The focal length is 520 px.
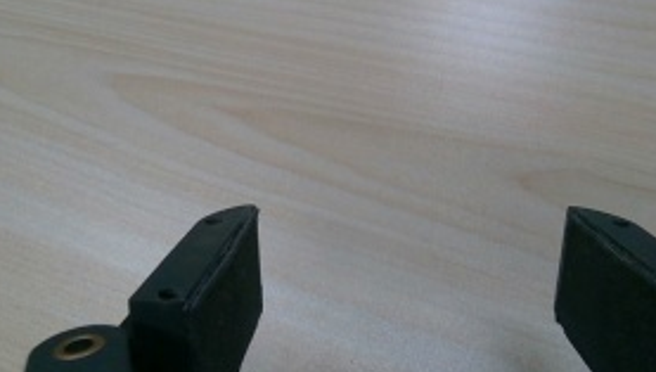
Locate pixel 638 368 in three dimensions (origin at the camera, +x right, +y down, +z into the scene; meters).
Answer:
(0.045, 0.026, 0.070)

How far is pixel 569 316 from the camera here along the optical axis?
92mm

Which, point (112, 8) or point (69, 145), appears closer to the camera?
point (69, 145)

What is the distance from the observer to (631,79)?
0.16m

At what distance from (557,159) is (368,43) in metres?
0.08

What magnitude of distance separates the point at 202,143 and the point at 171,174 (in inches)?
0.55

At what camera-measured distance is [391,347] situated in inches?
4.82

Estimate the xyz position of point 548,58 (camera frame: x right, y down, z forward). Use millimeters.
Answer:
(75, -43, 171)

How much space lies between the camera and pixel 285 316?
0.429 feet

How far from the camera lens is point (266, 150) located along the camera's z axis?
163 millimetres

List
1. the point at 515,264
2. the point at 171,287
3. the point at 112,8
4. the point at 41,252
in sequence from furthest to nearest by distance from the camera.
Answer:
the point at 112,8
the point at 41,252
the point at 515,264
the point at 171,287

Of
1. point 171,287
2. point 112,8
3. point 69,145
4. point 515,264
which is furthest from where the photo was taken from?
point 112,8

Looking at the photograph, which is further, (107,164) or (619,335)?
(107,164)

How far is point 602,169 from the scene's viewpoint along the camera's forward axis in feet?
0.47

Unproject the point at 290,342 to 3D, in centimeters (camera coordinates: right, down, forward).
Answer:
(-0.9, 3.9, 12.7)

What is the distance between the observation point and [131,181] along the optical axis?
0.535 feet

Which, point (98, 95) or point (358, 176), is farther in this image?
point (98, 95)

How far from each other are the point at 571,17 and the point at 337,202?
112 millimetres

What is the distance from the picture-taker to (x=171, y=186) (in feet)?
0.53

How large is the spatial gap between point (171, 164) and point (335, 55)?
2.67 inches

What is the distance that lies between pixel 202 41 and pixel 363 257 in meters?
0.11

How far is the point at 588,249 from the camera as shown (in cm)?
8.3

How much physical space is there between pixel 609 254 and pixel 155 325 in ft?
0.22
